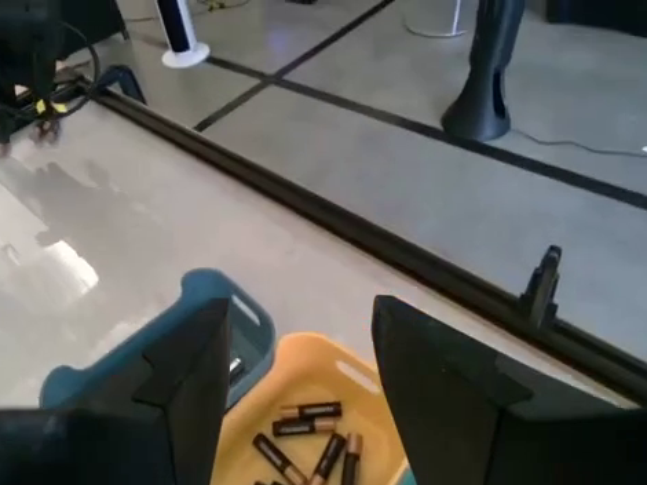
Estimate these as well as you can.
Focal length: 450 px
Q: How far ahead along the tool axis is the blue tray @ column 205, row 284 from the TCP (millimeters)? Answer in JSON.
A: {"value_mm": 223}
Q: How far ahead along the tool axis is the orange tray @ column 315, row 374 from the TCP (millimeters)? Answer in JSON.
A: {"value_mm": 169}
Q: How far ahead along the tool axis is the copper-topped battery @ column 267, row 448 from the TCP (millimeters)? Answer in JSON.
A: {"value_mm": 135}
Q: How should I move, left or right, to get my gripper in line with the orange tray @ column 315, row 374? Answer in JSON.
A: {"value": "right"}
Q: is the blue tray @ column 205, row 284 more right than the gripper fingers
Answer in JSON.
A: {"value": false}
